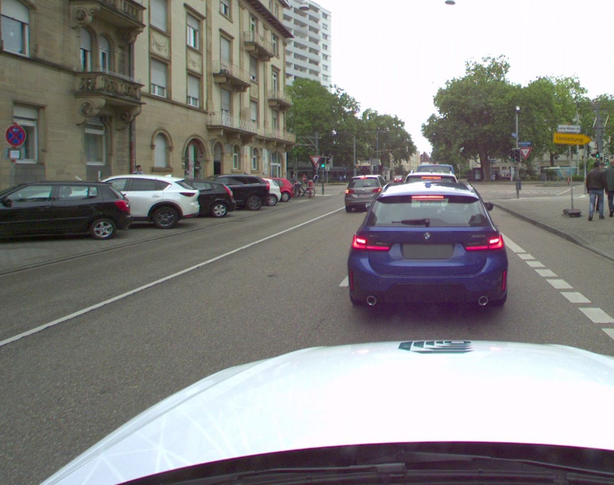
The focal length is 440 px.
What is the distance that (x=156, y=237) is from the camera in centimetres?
1401

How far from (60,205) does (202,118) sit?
18292 millimetres

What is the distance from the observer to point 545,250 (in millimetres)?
8104

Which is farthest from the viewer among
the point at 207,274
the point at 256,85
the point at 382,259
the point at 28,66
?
the point at 256,85

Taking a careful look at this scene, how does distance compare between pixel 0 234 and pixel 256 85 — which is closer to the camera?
pixel 0 234

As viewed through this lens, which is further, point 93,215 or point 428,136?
point 428,136

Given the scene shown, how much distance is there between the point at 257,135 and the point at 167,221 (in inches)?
869

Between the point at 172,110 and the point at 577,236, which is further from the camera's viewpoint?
the point at 172,110

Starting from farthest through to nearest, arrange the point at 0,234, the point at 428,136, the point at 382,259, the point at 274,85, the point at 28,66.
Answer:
the point at 428,136 → the point at 274,85 → the point at 28,66 → the point at 0,234 → the point at 382,259

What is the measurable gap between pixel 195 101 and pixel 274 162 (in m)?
14.3

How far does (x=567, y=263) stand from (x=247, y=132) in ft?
97.8

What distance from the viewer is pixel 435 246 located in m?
4.36

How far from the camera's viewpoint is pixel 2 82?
17513mm

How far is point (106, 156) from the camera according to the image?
22.6m

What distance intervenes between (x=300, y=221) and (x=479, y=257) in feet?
41.1

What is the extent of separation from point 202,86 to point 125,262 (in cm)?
2244

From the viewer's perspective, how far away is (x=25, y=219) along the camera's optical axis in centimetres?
1279

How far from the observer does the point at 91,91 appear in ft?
66.1

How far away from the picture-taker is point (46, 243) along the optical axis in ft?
42.7

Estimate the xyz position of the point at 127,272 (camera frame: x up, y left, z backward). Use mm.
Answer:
(-413, 2854, -8786)

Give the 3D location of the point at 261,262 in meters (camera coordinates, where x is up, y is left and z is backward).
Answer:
(-0.32, 0.73, -8.83)

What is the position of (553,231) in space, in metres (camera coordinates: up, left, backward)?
(0.19, -6.45, -10.62)

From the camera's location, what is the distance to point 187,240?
13016 mm
